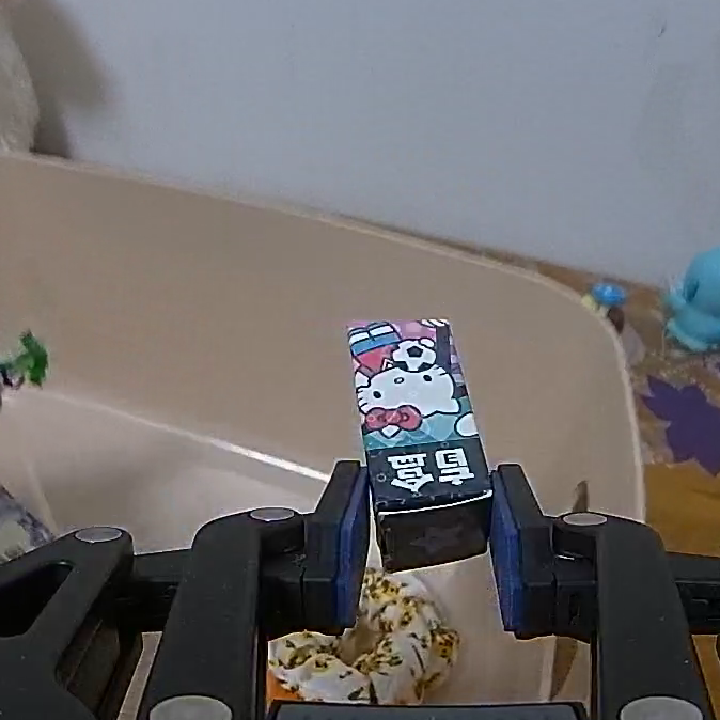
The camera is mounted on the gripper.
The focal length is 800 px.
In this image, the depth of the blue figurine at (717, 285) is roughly 47cm.
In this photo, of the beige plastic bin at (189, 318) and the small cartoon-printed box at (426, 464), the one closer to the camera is the small cartoon-printed box.
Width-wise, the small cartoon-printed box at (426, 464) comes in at 2cm.
